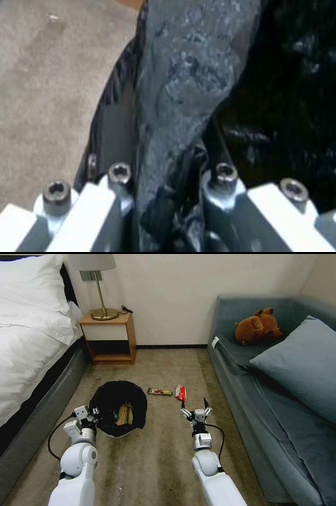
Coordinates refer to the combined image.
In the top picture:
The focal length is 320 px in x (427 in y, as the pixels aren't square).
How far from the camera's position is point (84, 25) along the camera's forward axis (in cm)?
83.1

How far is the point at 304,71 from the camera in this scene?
0.706 ft

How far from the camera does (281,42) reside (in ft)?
0.658

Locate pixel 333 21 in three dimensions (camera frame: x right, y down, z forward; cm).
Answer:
(9.6, -4.7, 20.0)

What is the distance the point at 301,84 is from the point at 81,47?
0.642 meters

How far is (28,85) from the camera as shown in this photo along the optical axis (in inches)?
25.07

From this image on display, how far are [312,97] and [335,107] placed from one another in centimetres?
1.5

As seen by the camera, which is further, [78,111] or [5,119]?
[78,111]

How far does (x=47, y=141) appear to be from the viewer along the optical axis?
573mm

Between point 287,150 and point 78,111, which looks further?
point 78,111

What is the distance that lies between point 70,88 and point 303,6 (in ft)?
1.850

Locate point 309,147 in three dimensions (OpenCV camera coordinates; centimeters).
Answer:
(9.3, 1.0, 23.1)

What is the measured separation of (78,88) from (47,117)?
100 mm

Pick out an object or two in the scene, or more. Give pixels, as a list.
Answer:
- black bag [228,62]

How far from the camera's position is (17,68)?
0.653 m

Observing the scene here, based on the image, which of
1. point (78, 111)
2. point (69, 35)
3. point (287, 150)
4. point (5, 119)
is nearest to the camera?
point (287, 150)

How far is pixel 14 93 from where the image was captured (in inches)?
24.06

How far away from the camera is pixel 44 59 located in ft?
2.295
